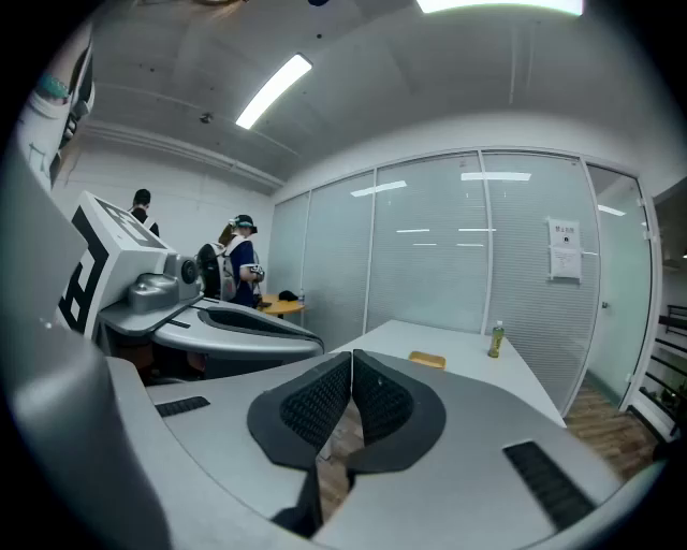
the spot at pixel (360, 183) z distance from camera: 178.3 centimetres.
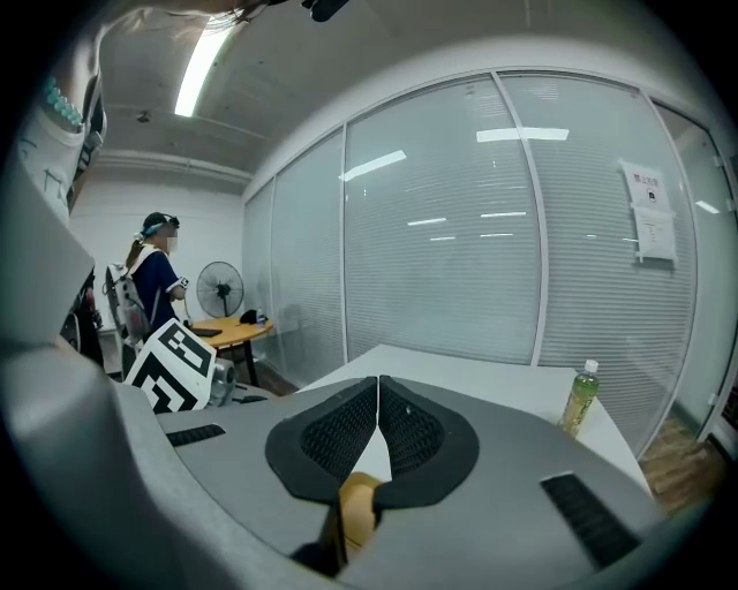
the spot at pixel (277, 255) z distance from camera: 160.4 centimetres.
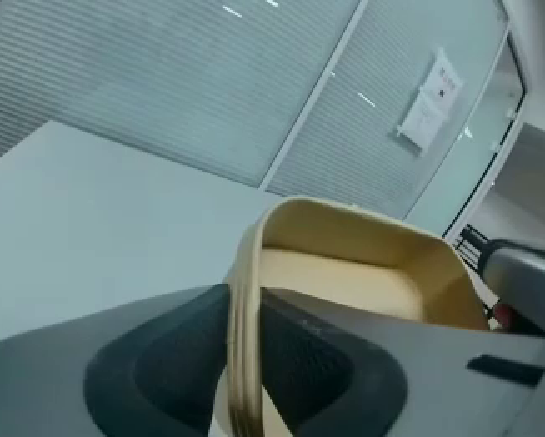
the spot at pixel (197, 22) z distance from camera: 56.5 centimetres.
